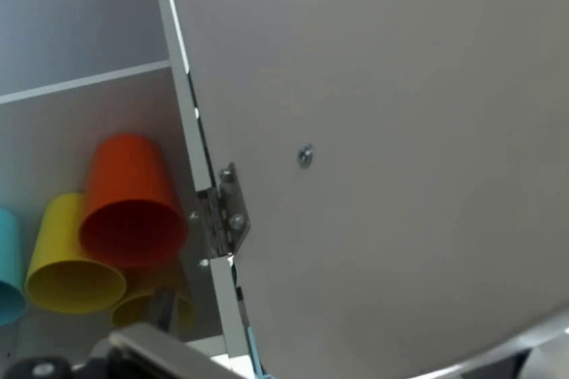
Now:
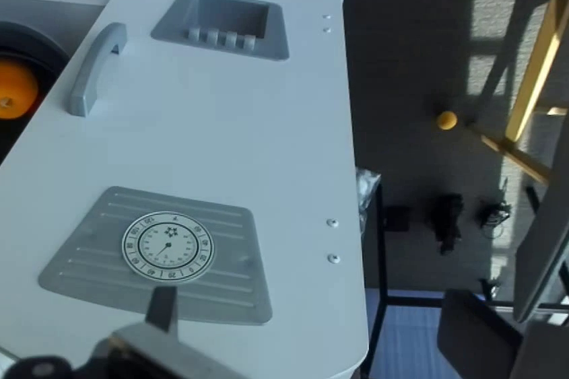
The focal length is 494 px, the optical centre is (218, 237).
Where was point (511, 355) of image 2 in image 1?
on the gripper
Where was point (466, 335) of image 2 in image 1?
on the gripper
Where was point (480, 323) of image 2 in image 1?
on the gripper
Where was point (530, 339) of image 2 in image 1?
on the gripper
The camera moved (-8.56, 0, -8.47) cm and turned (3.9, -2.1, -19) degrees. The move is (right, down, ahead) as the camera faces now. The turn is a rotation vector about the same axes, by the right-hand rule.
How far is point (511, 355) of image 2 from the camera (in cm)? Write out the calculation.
In image 1: it moves with the camera, so can't triangulate
Estimated depth ≈ 12.5 cm
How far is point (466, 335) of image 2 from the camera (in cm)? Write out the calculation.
In image 1: it moves with the camera, so can't triangulate
Estimated depth ≈ 14.7 cm
